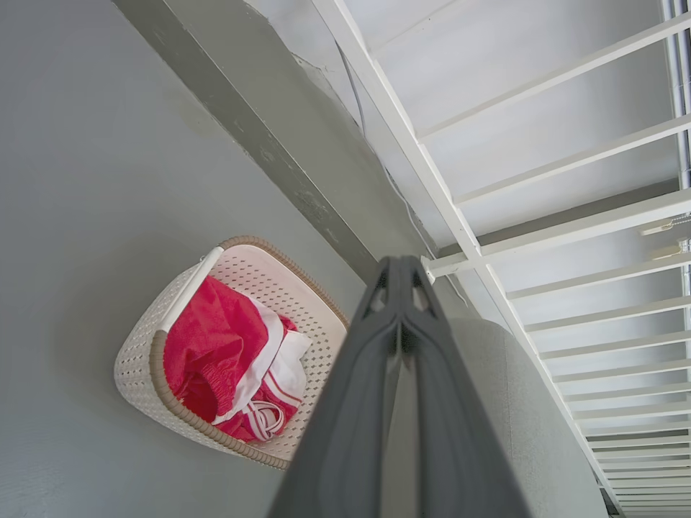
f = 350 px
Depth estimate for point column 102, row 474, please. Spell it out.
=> thirty-nine centimetres
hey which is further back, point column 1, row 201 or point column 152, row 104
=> point column 152, row 104
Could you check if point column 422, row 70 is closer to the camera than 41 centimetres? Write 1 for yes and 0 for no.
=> 0
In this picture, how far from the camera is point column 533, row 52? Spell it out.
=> seventy-four centimetres
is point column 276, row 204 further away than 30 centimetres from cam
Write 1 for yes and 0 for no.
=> 1
